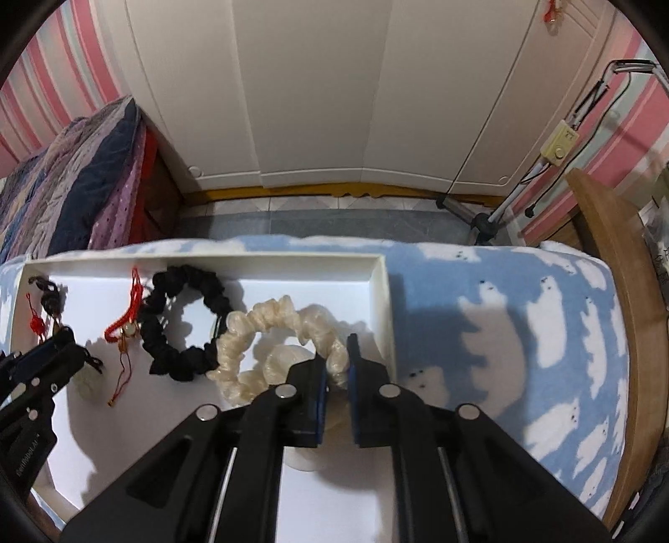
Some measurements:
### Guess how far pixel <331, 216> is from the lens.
108 cm

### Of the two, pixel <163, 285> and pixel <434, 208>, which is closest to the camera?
Pixel <163, 285>

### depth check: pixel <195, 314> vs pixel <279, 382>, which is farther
Pixel <195, 314>

